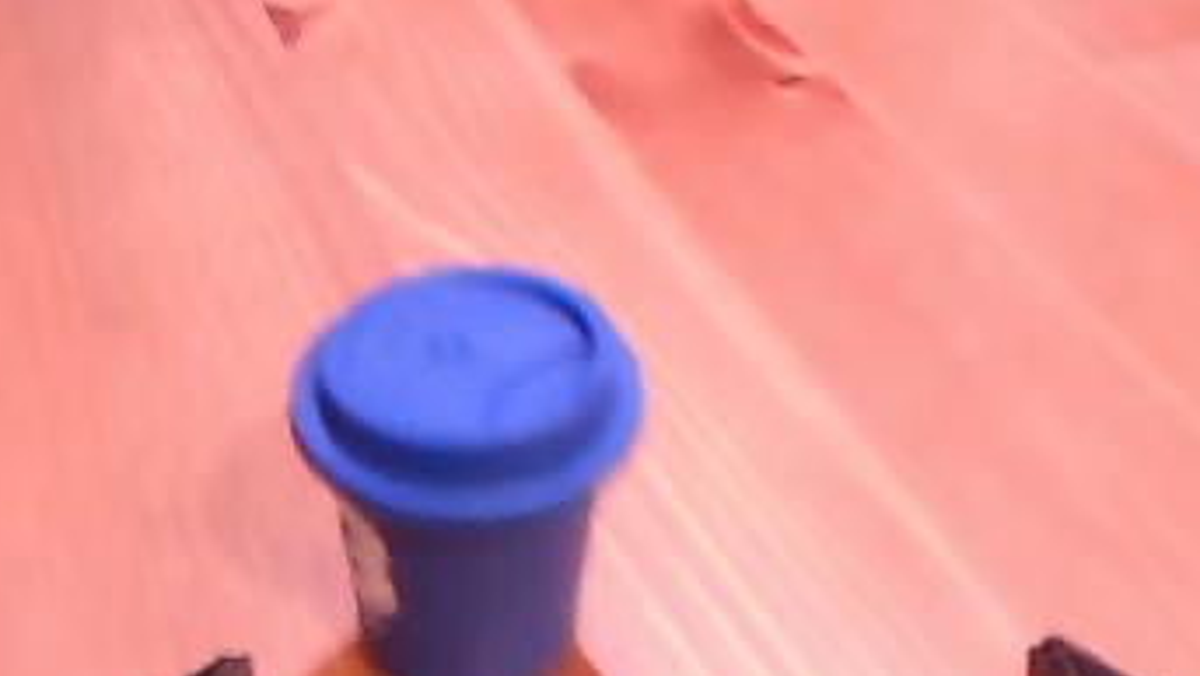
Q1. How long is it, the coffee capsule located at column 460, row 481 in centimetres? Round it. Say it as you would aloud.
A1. Five centimetres

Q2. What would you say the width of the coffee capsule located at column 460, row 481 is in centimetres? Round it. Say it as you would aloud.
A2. Three centimetres

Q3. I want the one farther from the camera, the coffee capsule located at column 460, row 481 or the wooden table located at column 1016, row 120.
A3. The wooden table

